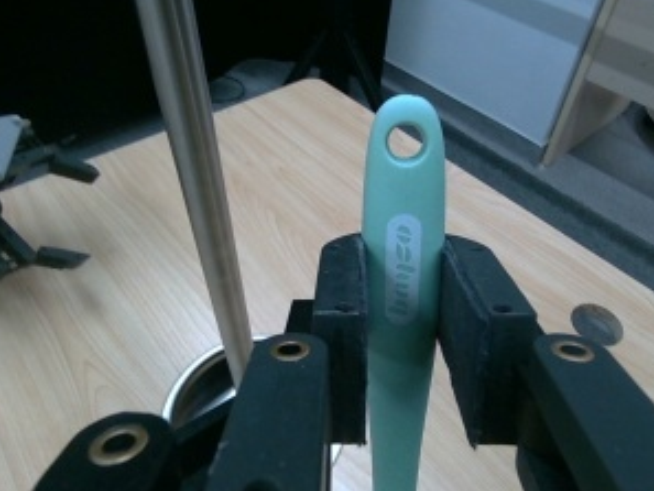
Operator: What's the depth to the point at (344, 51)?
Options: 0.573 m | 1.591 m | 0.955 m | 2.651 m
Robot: 1.591 m
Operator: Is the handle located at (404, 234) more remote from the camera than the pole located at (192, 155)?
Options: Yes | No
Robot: No
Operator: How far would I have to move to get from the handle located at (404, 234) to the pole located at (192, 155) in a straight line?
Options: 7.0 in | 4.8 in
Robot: 4.8 in
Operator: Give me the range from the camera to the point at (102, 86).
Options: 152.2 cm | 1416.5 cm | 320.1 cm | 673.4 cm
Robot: 152.2 cm
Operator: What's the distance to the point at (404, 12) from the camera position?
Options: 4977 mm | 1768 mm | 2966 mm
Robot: 1768 mm
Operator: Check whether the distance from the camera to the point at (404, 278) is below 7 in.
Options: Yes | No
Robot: Yes
